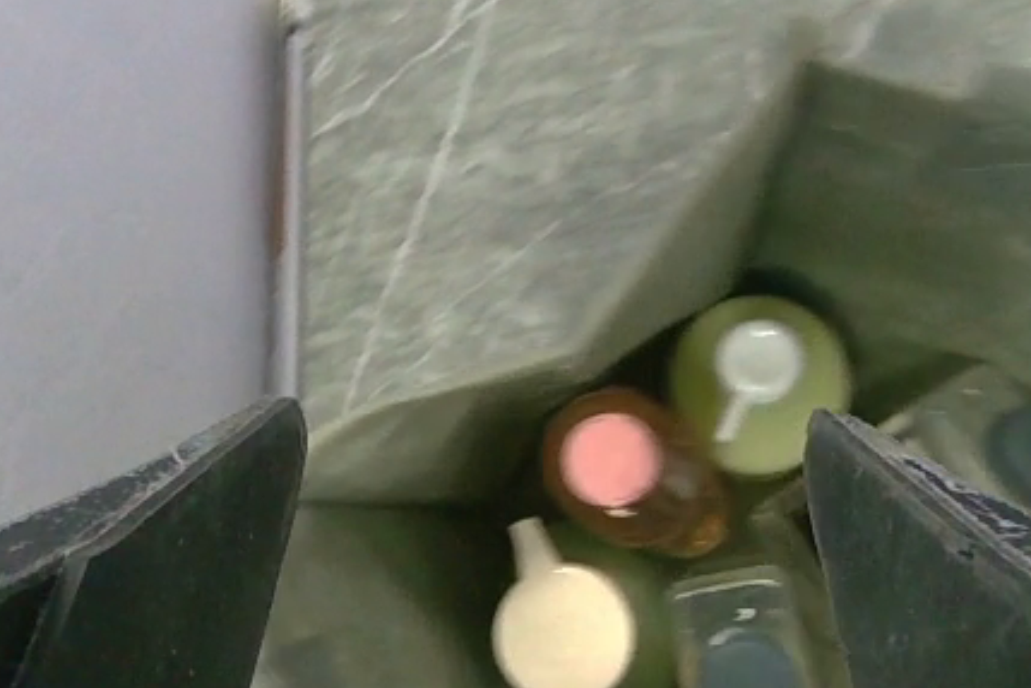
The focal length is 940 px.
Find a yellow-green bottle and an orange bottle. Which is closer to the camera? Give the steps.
Yellow-green bottle: pixel (758, 364), depth ≈ 35.0 cm
Orange bottle: pixel (628, 472), depth ≈ 31.5 cm
Compare the depths: 31.5 < 35.0
Closer: orange bottle
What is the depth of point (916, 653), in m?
0.105
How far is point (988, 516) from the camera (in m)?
0.101
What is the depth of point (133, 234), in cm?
47.0
